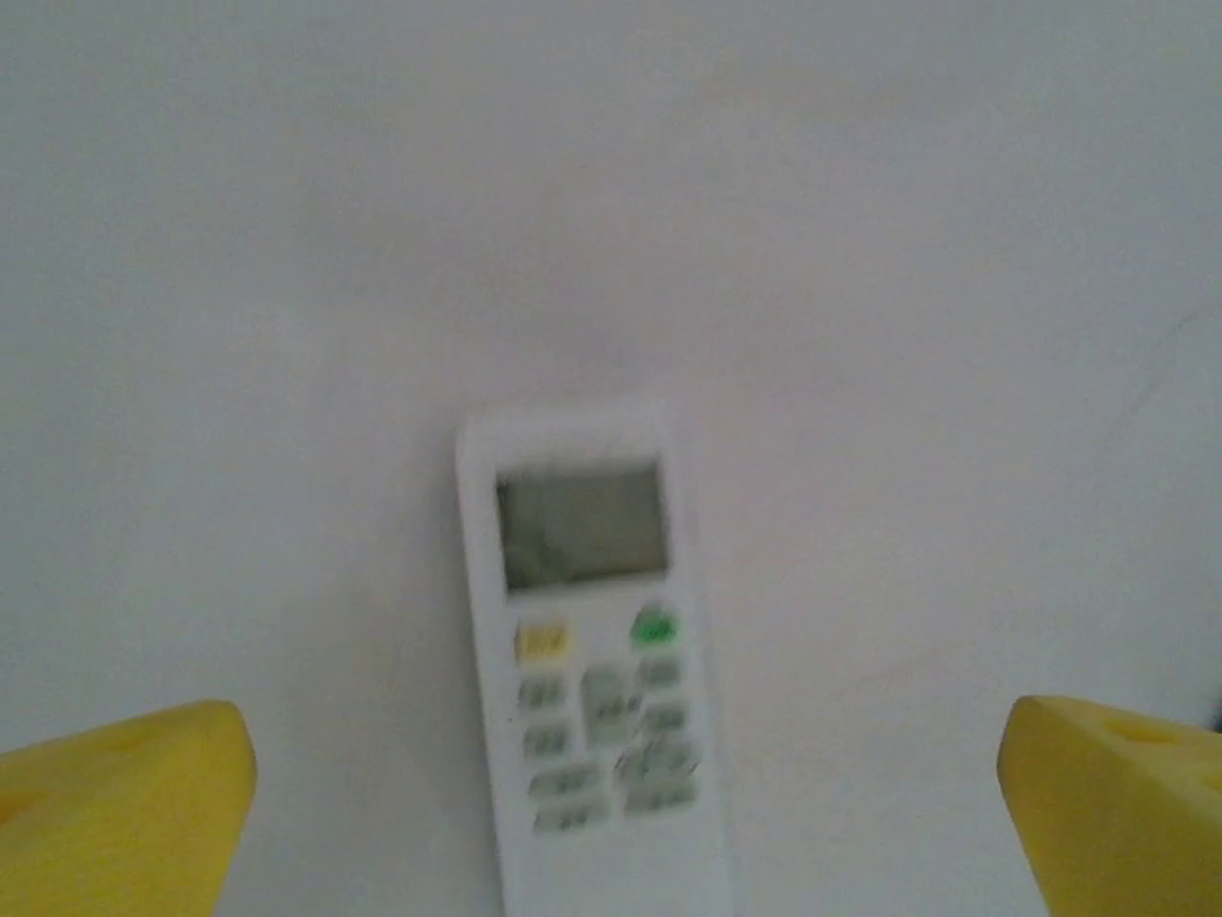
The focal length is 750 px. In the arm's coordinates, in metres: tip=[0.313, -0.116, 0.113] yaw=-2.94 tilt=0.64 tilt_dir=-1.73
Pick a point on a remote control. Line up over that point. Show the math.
Remote control: at (596, 669)
Spot straight below the gripper: (537, 663)
Error right in the picture ≈ 0.014 m
Error up in the picture ≈ -0.002 m
Picture right, in the arm's axes = (cos(yaw), sin(yaw)) = (cos(-2.94), sin(-2.94)) = (-0.980, -0.200)
Picture up, in the arm's axes = (-sin(yaw), cos(yaw)) = (0.200, -0.980)
Move = error right × picture right + error up × picture up = 0.014 × (-0.980, -0.200) + (-0.002) × (0.200, -0.980) = (-0.014, -0.001) m
Goal = tip + move = (0.313, -0.116) + (-0.014, -0.001) = (0.299, -0.117) m
Length of the move = √((-0.014)² + (-0.001)²) = 0.014 m
Lined up to begin with (within 0.02 m)? 0.014 < 0.02, so yes
